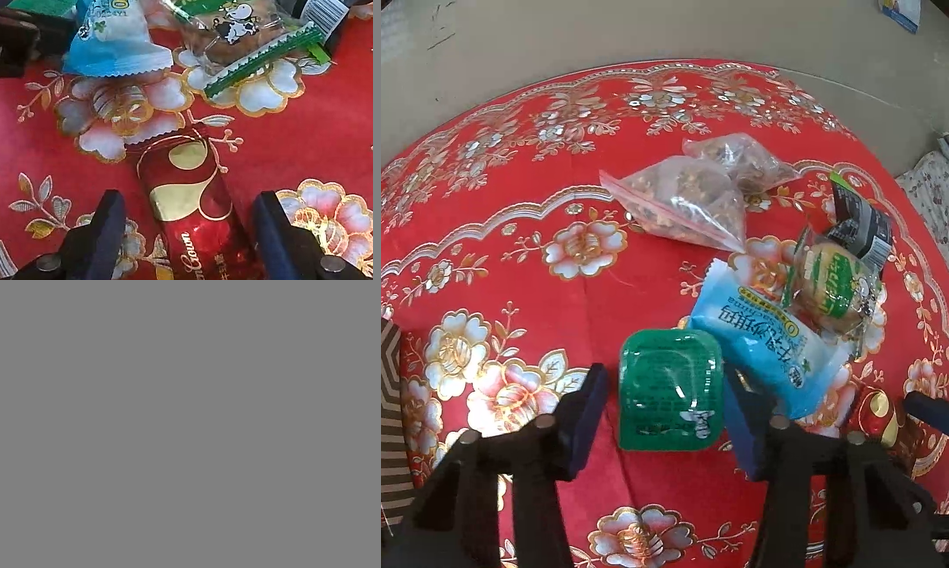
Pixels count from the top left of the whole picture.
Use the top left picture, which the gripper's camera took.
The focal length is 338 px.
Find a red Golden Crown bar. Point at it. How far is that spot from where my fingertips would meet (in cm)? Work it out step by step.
Where the fingertips would meet: pixel (190, 213), depth: about 12.9 cm
Red Golden Crown bar: pixel (209, 244), depth: about 11.2 cm
Forward = object depth - fingertip depth = 11.2 - 12.9 = -1.7 cm
Right of the fingertips: about 0.6 cm
Down from the fingertips: about 0.7 cm
Total distance = sqrt(forward^2 + right^2 + down^2) = sqrt((-1.7)^2 + 0.6^2 + 0.7^2) = 1.9 cm
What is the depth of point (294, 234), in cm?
9.0
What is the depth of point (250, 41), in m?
0.146
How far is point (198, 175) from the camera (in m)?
0.124
